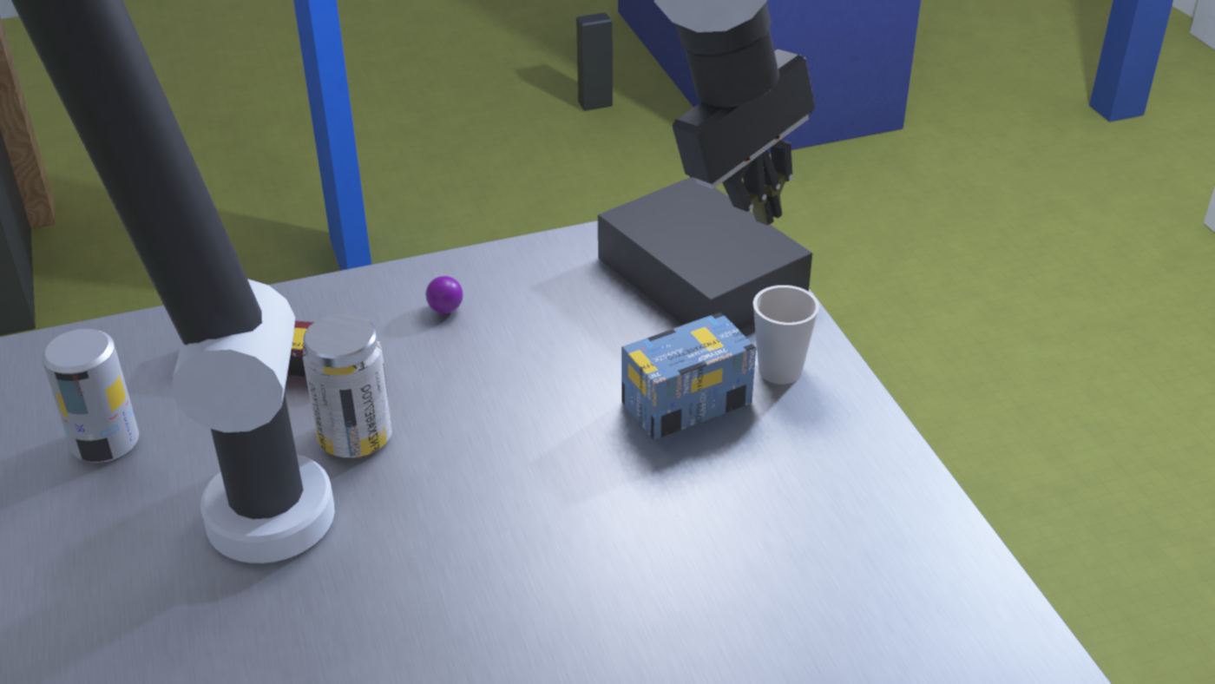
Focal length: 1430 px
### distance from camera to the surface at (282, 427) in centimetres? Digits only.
126

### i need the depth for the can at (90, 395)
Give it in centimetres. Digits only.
136

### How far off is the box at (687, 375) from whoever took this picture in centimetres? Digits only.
140

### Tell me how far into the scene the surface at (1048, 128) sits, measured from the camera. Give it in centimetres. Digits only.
359

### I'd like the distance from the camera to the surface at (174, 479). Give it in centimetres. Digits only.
139

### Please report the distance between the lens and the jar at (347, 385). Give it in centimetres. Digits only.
135

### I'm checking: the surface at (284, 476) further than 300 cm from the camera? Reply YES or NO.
NO

